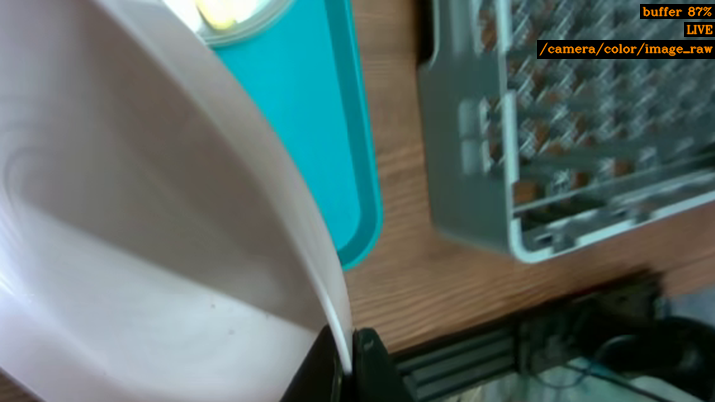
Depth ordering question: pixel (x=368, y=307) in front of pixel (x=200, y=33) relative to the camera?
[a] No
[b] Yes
a
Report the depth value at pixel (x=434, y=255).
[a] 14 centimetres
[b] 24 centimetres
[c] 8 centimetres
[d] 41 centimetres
d
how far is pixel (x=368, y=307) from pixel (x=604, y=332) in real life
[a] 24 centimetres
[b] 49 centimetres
a
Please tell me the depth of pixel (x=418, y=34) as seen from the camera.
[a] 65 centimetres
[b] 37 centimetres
b
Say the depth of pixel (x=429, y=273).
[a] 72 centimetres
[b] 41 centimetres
b
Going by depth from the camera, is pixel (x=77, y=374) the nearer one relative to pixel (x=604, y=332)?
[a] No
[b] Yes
b
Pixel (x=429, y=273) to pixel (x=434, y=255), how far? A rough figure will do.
2 centimetres
